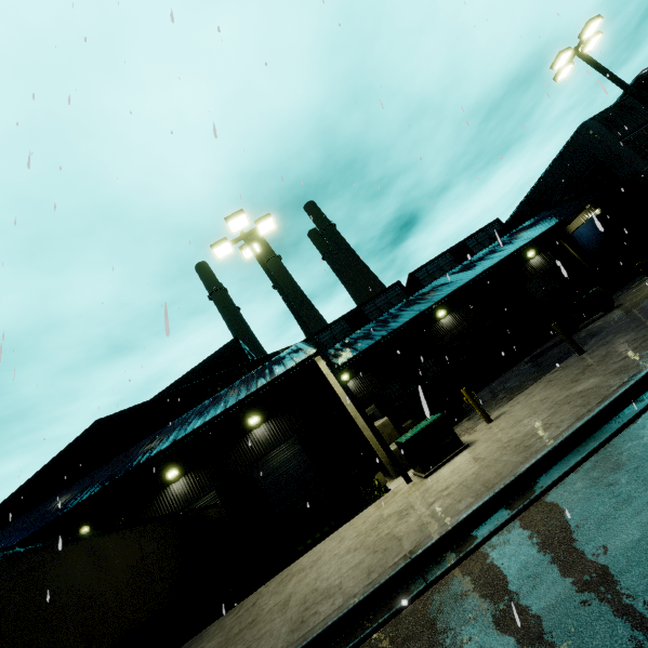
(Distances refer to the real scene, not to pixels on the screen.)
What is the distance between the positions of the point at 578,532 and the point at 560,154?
30982 mm

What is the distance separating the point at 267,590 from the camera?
8.94 metres

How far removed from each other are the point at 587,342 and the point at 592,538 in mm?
11427

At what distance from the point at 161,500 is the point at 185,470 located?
5.97ft

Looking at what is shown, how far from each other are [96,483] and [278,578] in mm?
9901

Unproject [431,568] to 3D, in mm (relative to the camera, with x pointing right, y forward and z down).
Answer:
(1575, 5094, 3602)

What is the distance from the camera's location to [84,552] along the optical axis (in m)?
8.81

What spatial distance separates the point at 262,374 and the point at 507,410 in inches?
420

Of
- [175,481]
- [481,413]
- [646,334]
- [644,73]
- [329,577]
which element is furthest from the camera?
[644,73]

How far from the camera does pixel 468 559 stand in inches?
189

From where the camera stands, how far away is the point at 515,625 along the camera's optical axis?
10.7 feet

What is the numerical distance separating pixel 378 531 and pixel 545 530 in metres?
4.10

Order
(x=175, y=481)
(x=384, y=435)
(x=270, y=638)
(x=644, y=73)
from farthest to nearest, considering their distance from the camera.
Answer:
1. (x=644, y=73)
2. (x=175, y=481)
3. (x=384, y=435)
4. (x=270, y=638)

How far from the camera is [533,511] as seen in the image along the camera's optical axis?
4.89 meters

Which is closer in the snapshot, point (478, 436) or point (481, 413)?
point (478, 436)

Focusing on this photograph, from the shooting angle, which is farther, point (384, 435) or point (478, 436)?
point (384, 435)

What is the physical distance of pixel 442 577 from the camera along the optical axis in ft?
15.8

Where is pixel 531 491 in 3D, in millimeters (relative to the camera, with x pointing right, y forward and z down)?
(3166, 5275, 2561)

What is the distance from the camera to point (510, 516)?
503 cm

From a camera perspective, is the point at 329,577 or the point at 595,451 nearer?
the point at 595,451

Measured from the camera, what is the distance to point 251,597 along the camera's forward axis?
9.30m

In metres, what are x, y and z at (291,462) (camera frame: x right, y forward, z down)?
(-1.77, 18.85, 7.55)

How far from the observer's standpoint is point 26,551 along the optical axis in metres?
7.45
